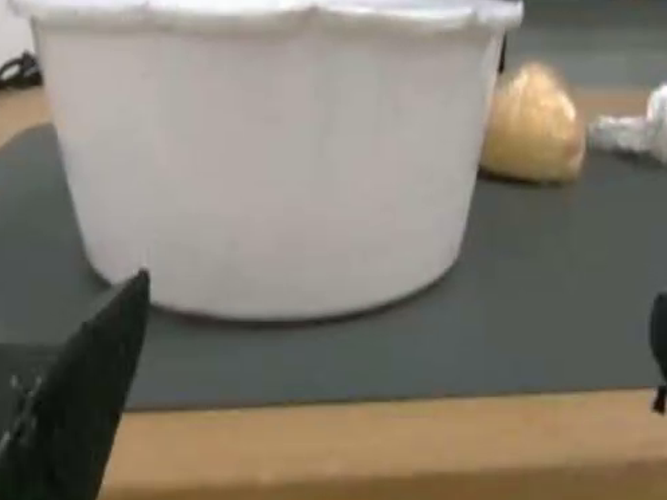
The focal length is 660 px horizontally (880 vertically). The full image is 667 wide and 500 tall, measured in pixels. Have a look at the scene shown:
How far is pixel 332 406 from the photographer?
0.738 feet

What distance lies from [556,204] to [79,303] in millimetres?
280

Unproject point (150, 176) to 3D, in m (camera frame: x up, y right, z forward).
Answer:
(0.020, -0.067, 0.244)

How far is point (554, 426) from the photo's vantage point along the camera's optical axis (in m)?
0.215

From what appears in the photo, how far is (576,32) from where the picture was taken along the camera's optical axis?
3.045m

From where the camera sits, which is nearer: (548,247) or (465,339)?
(465,339)

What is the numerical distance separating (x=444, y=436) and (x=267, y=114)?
0.103 meters

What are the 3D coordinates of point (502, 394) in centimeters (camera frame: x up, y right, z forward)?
(-3.9, 6.0, 23.0)

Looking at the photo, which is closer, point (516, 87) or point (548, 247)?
point (548, 247)

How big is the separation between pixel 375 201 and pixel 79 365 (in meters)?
0.168

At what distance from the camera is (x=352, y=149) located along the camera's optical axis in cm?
24.5

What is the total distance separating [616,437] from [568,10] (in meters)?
3.083

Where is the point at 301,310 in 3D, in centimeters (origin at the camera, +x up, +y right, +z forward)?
(-1.8, -1.3, 26.4)

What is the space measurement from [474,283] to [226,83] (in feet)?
0.456

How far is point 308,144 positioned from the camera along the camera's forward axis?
0.239 meters

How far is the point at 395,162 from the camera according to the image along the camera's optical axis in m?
0.255

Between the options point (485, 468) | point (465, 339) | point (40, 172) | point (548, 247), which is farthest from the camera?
point (40, 172)

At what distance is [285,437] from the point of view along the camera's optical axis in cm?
21.1

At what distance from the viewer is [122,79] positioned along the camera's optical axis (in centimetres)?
23.3

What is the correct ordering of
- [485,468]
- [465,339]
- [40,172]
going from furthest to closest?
[40,172]
[465,339]
[485,468]

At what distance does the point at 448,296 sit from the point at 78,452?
213 millimetres

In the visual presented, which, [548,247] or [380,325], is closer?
[380,325]

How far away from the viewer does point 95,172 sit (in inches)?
10.14
